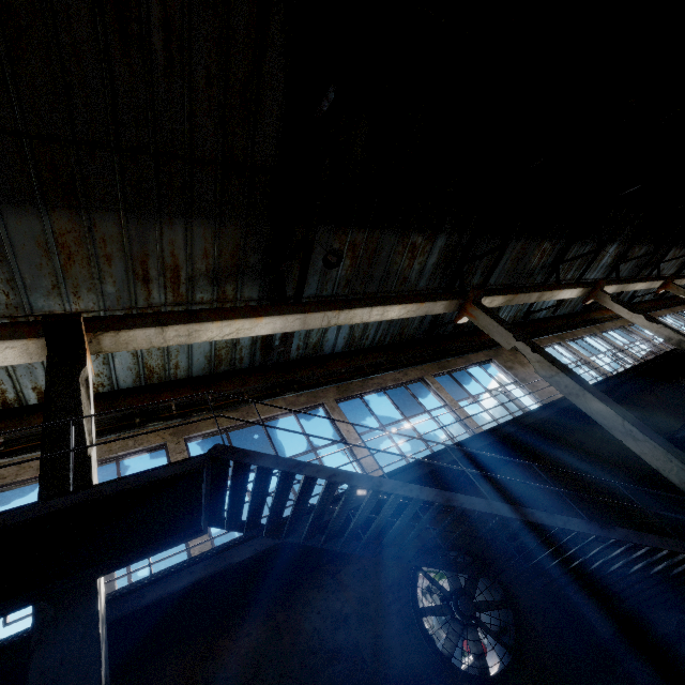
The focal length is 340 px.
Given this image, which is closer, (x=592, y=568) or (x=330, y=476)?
(x=330, y=476)

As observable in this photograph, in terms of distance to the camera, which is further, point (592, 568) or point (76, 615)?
point (592, 568)

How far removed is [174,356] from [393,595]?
7196 mm

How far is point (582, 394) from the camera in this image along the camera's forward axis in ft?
27.0

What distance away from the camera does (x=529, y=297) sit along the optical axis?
42.1 ft

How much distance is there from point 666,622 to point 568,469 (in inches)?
163

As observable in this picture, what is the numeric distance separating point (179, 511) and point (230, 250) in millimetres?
5922

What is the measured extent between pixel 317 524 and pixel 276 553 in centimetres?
218

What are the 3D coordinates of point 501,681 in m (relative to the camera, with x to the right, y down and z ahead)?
(2.68, 5.71, 5.77)

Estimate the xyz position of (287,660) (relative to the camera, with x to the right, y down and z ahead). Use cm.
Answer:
(-86, 499, 537)

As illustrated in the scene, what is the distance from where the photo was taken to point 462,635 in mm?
6473

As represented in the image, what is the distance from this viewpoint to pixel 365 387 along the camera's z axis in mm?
10836

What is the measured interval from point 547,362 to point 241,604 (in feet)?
27.9

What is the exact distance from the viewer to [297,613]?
5.87 metres

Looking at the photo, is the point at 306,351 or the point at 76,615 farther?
the point at 306,351

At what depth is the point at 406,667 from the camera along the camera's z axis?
568cm

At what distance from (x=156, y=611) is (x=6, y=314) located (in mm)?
5870

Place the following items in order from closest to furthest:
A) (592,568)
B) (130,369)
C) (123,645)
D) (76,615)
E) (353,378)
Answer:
(76,615) → (592,568) → (123,645) → (130,369) → (353,378)

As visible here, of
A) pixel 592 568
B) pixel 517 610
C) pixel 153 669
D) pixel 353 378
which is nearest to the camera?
pixel 592 568

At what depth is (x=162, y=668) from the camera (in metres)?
4.96

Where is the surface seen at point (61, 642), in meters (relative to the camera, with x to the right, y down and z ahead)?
(-2.31, 2.47, 2.81)

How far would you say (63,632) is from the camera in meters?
2.86

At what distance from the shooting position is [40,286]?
20.8 feet
